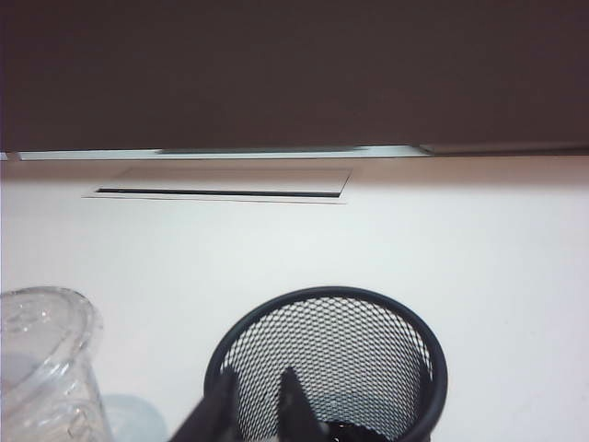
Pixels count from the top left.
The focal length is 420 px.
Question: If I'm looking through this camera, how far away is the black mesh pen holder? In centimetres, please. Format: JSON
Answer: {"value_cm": 18.7}

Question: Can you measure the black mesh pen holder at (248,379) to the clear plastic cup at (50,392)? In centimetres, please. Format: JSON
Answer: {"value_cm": 7.7}

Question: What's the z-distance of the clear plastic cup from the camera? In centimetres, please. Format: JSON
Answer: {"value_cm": 15.8}

